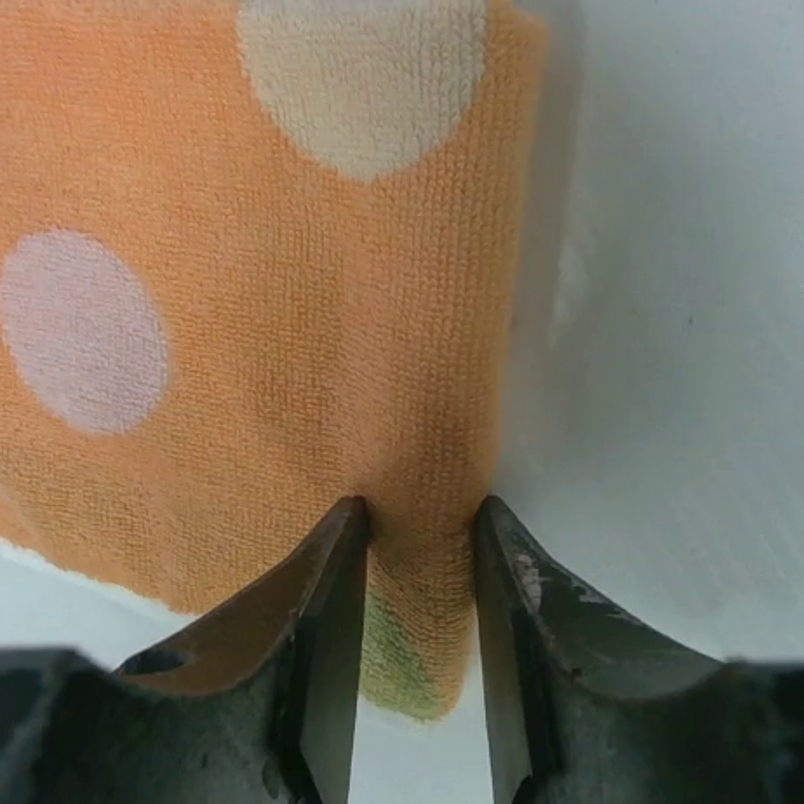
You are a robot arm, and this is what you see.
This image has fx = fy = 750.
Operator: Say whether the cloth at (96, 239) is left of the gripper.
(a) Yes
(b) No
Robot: (a) Yes
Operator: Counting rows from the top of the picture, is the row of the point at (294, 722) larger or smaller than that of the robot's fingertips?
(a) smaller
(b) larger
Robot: (b) larger
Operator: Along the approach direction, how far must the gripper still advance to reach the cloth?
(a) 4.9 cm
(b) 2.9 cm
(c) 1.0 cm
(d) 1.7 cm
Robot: (a) 4.9 cm
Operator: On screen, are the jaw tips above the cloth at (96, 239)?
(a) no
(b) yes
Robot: (a) no
